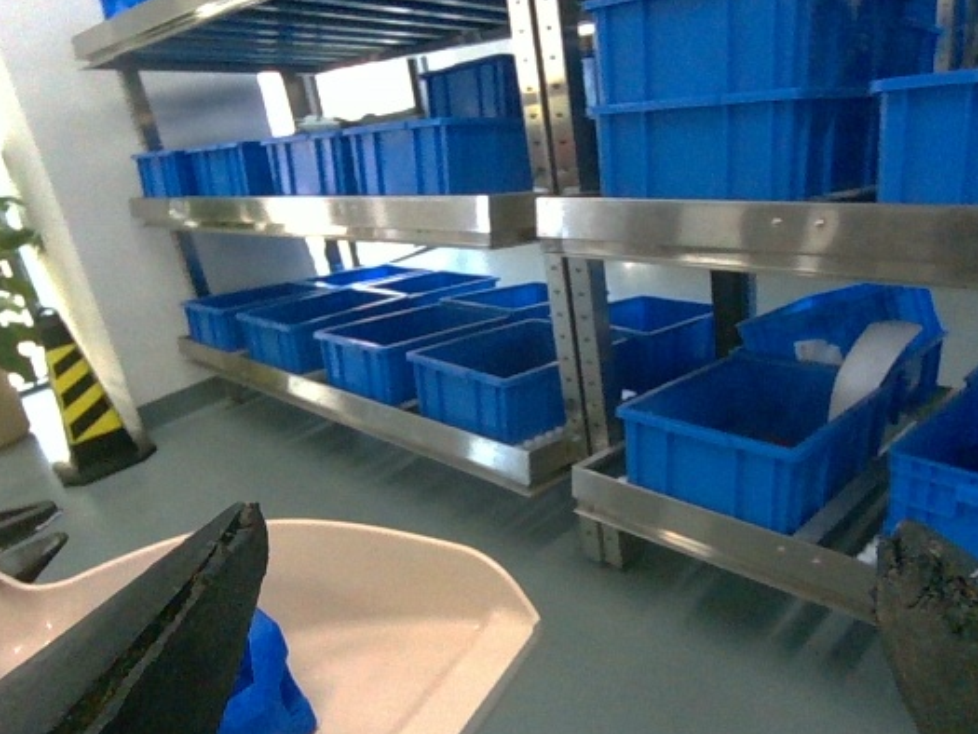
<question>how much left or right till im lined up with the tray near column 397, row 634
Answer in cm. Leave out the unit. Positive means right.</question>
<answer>-5</answer>
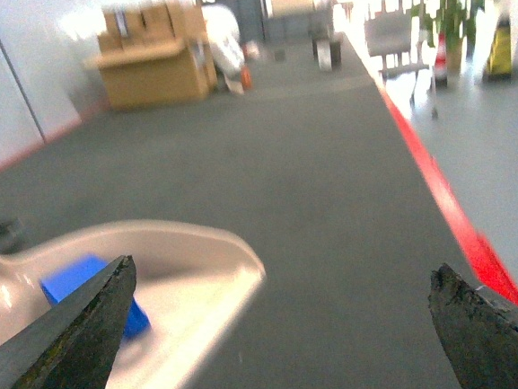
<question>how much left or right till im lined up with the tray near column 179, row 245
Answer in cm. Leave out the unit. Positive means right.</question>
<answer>-7</answer>
